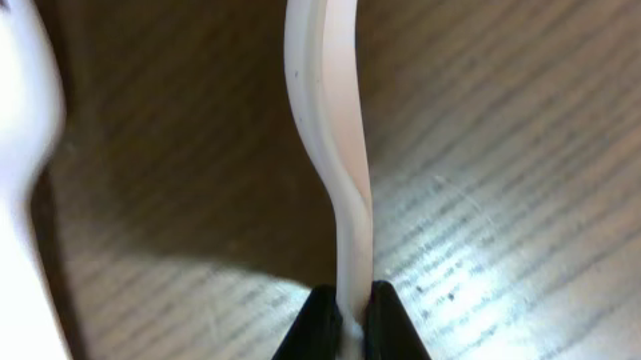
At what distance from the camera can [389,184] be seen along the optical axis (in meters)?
0.10

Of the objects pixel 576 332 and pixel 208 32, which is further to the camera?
pixel 576 332

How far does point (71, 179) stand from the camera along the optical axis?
3.71 inches

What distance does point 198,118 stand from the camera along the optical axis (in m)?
0.09

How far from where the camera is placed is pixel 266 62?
0.280 ft

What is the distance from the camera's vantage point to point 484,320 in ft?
0.36

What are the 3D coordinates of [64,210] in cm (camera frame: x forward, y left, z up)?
(9.7, 5.5, -0.6)

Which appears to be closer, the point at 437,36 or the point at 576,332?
the point at 437,36

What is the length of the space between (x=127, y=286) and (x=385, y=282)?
60mm

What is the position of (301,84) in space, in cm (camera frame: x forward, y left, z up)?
(8.5, 0.4, 1.9)

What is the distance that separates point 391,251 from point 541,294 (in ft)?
0.14

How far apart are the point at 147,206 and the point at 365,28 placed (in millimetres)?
60

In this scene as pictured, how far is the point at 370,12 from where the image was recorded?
0.08 metres

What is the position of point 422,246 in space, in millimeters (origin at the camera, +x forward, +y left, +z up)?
(101, -24, -15)

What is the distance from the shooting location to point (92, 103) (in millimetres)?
88

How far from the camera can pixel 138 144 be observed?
0.300 feet

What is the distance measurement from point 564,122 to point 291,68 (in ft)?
0.20

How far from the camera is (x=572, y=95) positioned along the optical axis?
0.289 ft

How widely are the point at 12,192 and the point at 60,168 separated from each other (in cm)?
1.0

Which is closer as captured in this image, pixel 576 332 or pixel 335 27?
pixel 335 27

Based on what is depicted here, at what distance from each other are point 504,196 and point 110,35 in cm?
8.9
